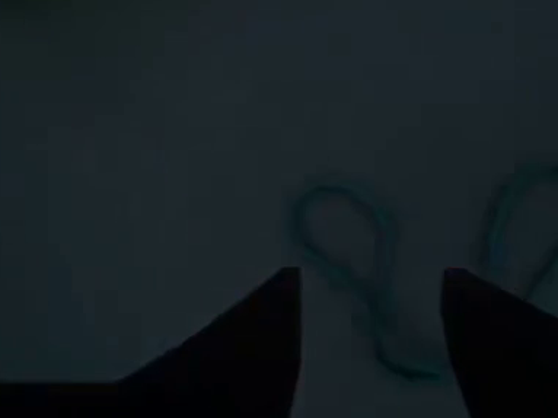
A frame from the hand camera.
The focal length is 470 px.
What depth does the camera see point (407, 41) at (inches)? 5.4 in.
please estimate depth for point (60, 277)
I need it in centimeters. 18.6 cm.
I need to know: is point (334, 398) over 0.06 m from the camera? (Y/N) Y.
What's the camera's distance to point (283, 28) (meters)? 0.149 m.
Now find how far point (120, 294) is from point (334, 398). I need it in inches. 3.4 in.
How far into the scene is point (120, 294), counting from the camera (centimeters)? 17.9 cm.
